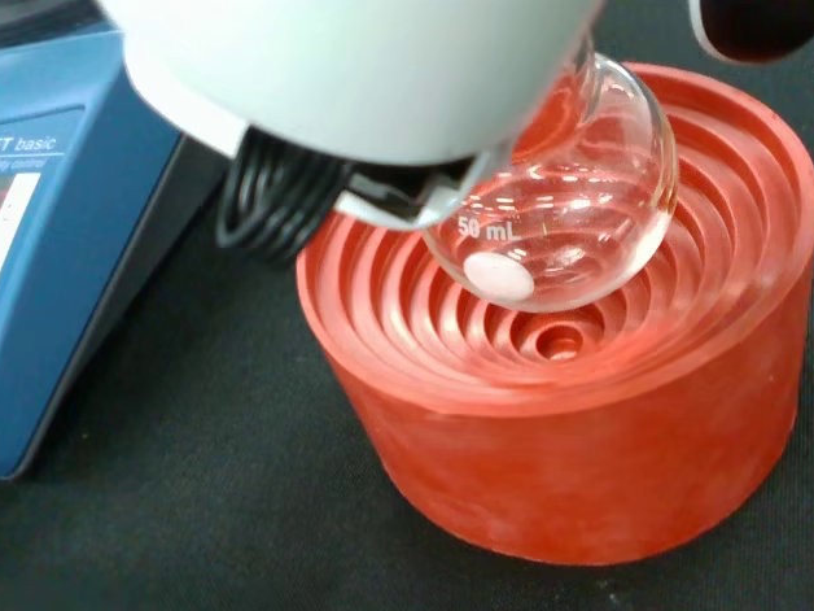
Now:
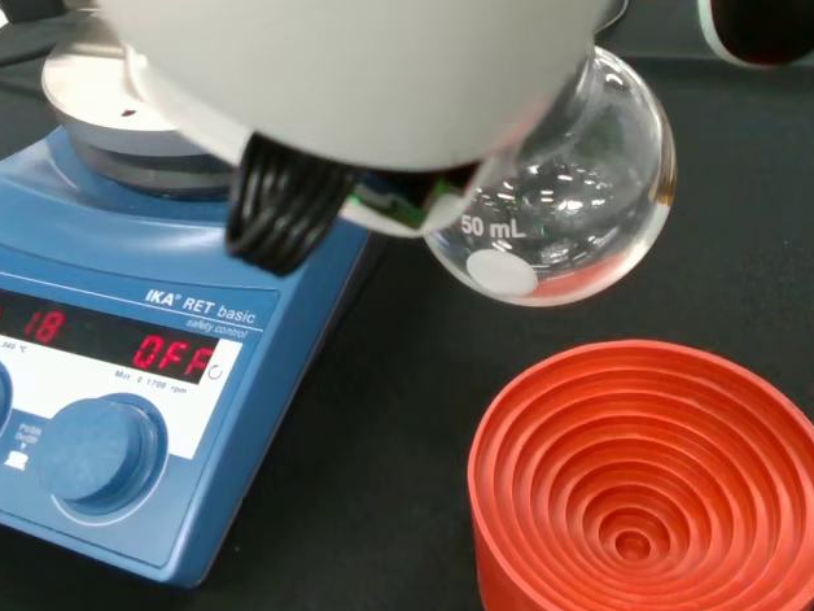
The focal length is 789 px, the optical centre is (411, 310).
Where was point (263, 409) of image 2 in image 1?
[80, 252]
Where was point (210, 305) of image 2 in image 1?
[8, 141]
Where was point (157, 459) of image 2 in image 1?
out of view
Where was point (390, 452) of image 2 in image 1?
[273, 301]
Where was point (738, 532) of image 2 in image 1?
[684, 277]
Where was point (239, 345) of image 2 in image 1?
[36, 176]
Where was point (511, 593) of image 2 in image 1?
[356, 392]
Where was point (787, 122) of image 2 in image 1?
out of view
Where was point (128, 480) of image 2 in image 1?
out of view
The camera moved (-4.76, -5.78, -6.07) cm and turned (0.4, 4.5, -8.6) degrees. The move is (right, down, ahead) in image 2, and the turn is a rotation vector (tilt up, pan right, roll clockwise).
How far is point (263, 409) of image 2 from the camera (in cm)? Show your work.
Match in image 1: (80, 252)
Lens distortion: small
With the camera's turn undone = (80, 252) rotated by (-0.4, -4.5, 8.6) degrees = (18, 200)
Shift in x = 18 − 263 = -245 px
Pixels from centre = 18 − 411 = -393 px
Depth = (focal length × move right − pixels from centre × move ahead) / shift = (789 × (-4.76) − (-393) × (-6.07)) / (-245) = (-3755.64 − 2385.51) / (-245) = -6141.15 / (-245) = 25.1 cm
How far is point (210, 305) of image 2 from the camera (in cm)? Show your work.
Match in image 1: (8, 141)
Lens distortion: small
With the camera's turn undone = (8, 141) rotated by (-0.4, -4.5, 8.6) degrees = (-41, 74)
Shift in x = -41 − 210 = -251 px
Pixels from centre = -41 − 411 = -452 px
Depth = (focal length × move right − pixels from centre × move ahead) / shift = (789 × (-4.76) − (-452) × (-6.07)) / (-251) = (-3755.64 − 2743.64) / (-251) = -6499.28 / (-251) = 25.9 cm
